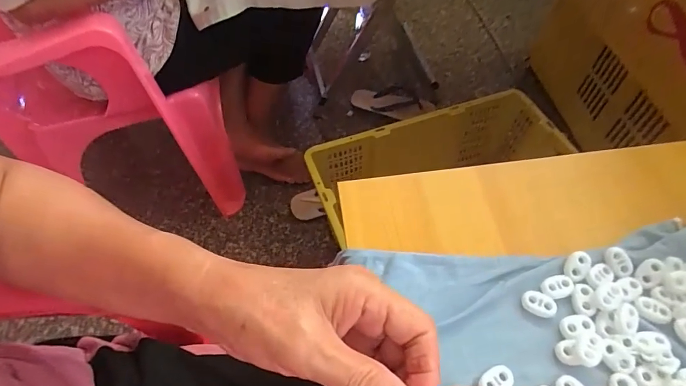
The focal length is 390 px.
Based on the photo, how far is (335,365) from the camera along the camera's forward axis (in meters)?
0.184

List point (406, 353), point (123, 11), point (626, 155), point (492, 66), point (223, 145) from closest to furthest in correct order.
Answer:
point (406, 353) < point (626, 155) < point (123, 11) < point (223, 145) < point (492, 66)

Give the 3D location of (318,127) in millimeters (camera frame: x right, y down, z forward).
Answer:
(-69, -184, 1108)

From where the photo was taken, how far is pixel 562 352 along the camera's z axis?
249 millimetres

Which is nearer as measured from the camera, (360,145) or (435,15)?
(360,145)

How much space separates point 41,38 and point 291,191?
0.556 metres

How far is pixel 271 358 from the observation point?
18.8 cm

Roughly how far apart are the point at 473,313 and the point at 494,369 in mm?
36

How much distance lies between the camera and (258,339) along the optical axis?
0.624 ft

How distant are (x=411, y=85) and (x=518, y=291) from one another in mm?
984

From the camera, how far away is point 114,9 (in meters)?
0.593

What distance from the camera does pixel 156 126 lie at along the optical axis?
993 millimetres

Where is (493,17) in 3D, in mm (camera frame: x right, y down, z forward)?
(503, -584, 1301)

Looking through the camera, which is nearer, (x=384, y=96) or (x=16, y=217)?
(x=16, y=217)

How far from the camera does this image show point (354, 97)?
43.34 inches

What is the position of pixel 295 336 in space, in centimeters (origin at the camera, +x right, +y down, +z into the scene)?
(-2.2, 6.7, 18.5)

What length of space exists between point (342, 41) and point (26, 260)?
1169 mm

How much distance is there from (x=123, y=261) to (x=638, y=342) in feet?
1.075

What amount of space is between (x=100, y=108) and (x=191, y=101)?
161 millimetres

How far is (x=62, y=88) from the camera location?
2.271ft

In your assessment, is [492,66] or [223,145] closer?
[223,145]

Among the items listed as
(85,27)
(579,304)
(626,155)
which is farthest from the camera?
(85,27)

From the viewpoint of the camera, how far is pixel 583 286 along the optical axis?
272mm
